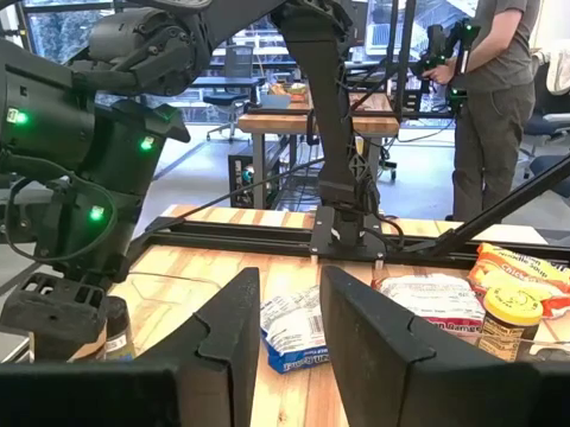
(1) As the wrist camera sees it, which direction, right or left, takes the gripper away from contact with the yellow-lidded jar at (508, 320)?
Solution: left
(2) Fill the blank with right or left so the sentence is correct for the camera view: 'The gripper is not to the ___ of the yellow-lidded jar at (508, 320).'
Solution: right
